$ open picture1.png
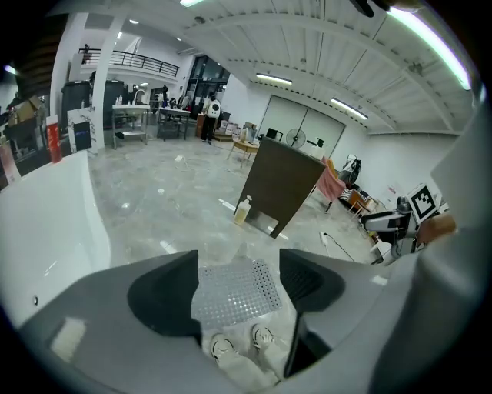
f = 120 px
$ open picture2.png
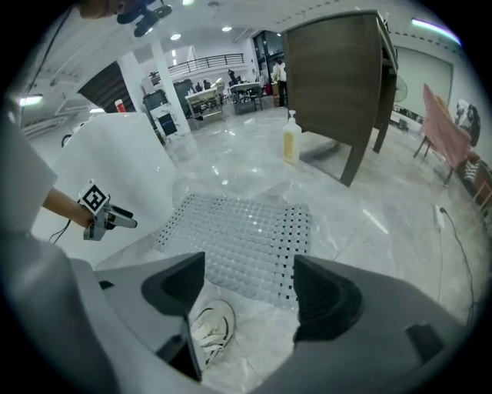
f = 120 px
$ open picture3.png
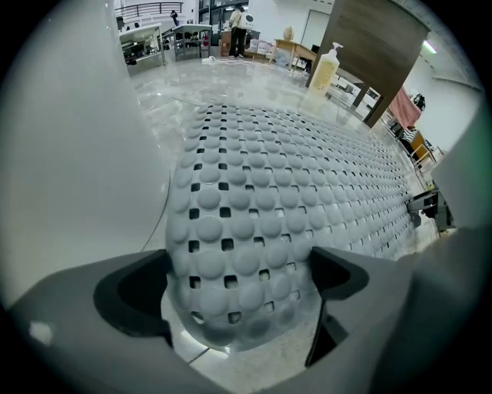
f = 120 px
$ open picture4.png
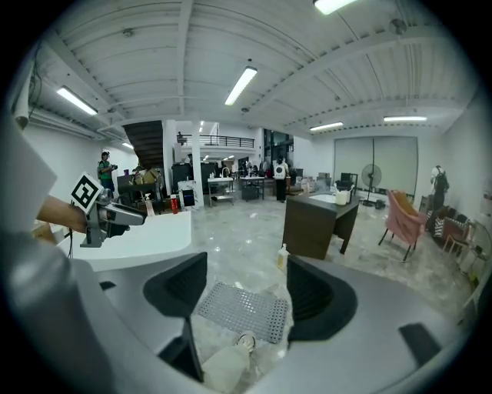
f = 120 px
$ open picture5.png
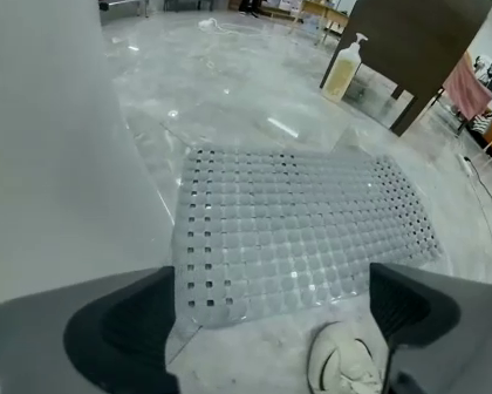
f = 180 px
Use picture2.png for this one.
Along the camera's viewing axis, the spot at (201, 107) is 251.3 centimetres out.
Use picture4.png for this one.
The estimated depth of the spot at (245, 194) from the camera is 415.2 centimetres.
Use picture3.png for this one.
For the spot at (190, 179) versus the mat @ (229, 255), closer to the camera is the mat @ (229, 255).
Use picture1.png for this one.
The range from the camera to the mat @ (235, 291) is 57.5 centimetres.
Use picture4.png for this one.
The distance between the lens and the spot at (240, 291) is 85.3 centimetres.
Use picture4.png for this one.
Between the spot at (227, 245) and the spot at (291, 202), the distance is 107.6 centimetres.
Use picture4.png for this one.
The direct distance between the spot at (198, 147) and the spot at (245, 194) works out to 219.0 centimetres.
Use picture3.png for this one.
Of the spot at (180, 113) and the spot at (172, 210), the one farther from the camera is the spot at (180, 113).
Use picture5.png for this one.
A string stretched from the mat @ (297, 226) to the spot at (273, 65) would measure 90.6 centimetres.
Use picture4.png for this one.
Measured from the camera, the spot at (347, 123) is 293.6 centimetres away.
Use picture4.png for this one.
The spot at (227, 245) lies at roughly 154.2 centimetres from the camera.
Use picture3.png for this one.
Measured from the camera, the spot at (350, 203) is 13.4 centimetres away.
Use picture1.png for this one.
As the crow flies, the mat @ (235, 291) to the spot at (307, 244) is 91.1 centimetres.
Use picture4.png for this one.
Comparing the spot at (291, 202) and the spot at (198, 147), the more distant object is the spot at (198, 147).
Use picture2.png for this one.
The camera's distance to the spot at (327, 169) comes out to 60.5 centimetres.
